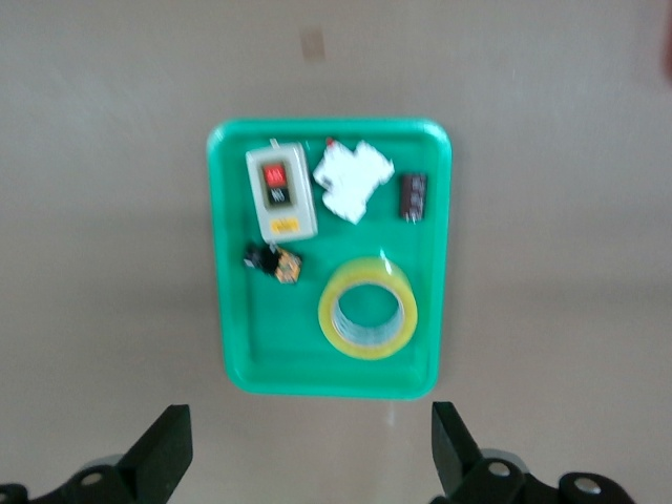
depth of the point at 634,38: 40.9 cm.
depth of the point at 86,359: 55.7 cm.
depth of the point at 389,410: 54.5 cm.
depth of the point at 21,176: 49.4 cm.
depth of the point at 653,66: 41.5 cm.
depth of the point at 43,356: 56.0 cm.
